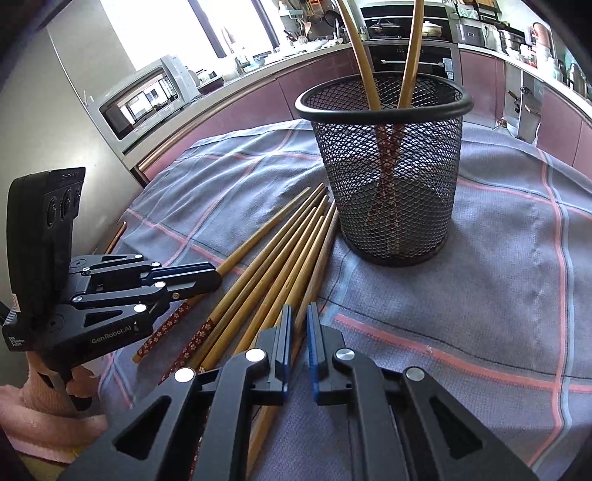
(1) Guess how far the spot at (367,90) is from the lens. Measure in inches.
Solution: Maybe 4.1 inches.
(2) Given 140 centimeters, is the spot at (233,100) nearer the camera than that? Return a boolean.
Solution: True
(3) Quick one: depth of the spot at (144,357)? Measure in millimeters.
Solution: 148 millimeters, roughly.
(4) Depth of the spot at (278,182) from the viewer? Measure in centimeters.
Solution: Looks like 22.6 centimeters.
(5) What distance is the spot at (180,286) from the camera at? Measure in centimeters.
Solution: Its depth is about 14.1 centimeters.
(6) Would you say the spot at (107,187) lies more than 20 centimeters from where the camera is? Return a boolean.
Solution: True
